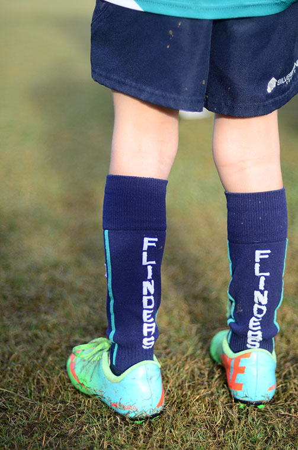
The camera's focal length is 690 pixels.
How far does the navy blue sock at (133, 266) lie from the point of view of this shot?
93.2 centimeters
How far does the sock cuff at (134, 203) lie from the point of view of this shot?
92.8 centimeters
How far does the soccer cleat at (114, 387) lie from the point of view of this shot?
96.8 centimeters
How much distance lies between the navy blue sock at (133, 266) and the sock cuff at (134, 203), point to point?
8.3 centimeters
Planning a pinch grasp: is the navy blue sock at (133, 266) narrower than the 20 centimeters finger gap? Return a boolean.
true
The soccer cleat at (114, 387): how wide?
9.3 centimeters
